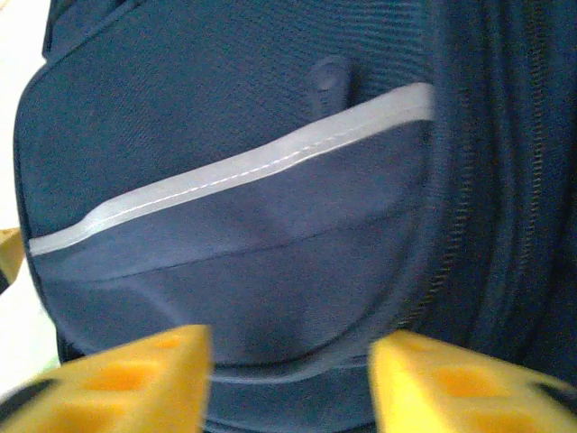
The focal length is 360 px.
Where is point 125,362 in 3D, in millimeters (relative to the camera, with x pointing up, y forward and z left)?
(-29, 71, 33)

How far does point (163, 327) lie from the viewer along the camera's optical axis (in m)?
0.15

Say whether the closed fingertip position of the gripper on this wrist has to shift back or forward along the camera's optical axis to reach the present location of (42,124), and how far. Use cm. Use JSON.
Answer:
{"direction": "forward", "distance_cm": 10.6}

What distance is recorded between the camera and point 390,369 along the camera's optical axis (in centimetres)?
8.0

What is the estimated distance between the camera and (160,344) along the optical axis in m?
0.08

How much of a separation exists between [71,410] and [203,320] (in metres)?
0.07

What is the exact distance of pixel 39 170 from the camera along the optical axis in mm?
200

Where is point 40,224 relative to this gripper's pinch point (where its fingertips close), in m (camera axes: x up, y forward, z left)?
(0.029, 0.105, 0.141)

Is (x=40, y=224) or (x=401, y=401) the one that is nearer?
(x=401, y=401)

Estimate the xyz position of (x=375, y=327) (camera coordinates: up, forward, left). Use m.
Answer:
(-0.030, 0.096, -0.024)

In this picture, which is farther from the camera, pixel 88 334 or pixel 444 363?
pixel 88 334

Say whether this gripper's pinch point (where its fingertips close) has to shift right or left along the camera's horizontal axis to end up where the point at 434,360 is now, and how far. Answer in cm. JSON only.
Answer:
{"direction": "right", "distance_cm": 2.9}

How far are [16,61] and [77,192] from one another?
483 mm

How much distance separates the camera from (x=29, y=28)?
488mm

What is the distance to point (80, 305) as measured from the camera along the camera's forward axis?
178 mm

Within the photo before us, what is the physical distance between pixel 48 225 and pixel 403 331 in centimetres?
19.4

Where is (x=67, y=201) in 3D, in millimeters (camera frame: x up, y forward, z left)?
(8, 186, 116)

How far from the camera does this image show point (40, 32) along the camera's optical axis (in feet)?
1.53

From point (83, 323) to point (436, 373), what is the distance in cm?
17.4

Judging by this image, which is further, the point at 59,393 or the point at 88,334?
the point at 88,334

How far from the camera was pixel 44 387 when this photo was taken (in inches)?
2.41

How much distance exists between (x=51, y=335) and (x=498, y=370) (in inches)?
17.40

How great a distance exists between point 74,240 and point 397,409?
0.552 ft

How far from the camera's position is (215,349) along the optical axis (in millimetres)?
127

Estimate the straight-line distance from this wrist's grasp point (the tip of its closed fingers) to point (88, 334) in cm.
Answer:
13.3
